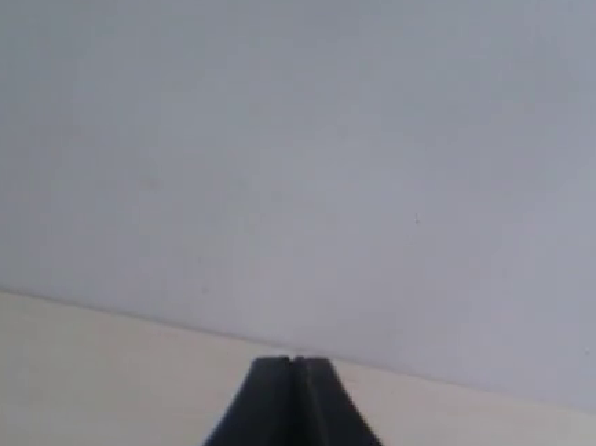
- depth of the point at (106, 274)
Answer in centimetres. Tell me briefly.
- The point at (106, 274) lies at roughly 54.3 cm from the camera.
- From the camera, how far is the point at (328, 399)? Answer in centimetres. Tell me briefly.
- The z-distance from the camera to the point at (328, 399) is 9.8 cm.
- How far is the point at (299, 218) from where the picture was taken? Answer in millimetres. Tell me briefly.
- The point at (299, 218) has a depth from the camera of 562 mm.
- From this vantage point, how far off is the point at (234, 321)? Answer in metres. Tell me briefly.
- Looking through the camera, the point at (234, 321) is about 0.606 m away.
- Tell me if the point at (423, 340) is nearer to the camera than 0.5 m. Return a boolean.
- false
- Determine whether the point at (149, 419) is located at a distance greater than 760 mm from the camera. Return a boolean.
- false
